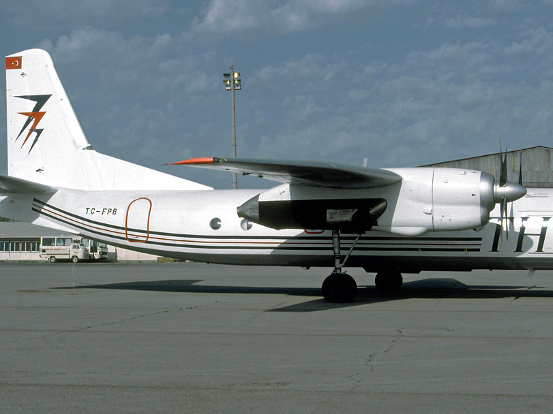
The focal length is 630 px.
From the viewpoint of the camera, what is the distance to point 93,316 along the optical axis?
1396 centimetres

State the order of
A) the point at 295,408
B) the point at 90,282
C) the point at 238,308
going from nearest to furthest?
the point at 295,408, the point at 238,308, the point at 90,282

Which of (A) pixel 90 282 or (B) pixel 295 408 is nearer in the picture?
(B) pixel 295 408

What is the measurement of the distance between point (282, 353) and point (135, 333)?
336 centimetres

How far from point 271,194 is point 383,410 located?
38.2 feet

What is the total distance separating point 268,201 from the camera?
17.4 meters

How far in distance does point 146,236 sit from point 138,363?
37.7 ft

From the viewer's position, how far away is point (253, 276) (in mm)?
29012

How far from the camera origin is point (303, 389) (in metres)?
7.11

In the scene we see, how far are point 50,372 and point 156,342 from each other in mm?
2432

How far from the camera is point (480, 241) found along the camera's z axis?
57.4ft

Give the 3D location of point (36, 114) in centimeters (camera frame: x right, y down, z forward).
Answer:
(-791, -306, 2141)

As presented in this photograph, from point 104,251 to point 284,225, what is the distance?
1729 inches

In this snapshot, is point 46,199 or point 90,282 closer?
point 46,199

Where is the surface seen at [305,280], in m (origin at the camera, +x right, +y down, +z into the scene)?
(1.18, 3.02, 25.69)

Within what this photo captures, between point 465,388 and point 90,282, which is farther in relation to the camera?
point 90,282

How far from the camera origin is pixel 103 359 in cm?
901

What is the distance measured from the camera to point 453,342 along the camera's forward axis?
10194mm

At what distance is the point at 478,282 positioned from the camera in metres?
24.4

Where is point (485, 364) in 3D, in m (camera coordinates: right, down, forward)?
(2.87, 2.16, 8.38)

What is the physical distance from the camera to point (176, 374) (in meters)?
8.06

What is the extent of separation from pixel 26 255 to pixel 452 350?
63391mm

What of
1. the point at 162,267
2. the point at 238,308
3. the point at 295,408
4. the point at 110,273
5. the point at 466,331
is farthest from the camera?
the point at 162,267
